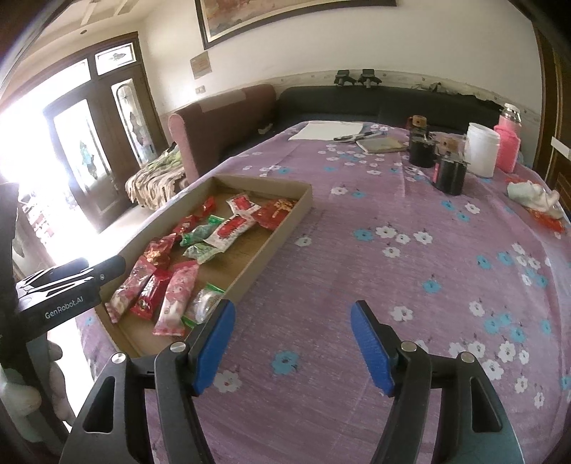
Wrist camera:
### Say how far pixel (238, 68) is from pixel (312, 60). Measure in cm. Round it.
79 centimetres

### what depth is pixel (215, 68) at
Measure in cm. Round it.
170 centimetres

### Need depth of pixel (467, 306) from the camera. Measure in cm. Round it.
16 centimetres

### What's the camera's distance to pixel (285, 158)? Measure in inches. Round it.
18 inches

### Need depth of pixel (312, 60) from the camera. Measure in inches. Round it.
52 inches

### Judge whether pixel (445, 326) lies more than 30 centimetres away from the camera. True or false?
False

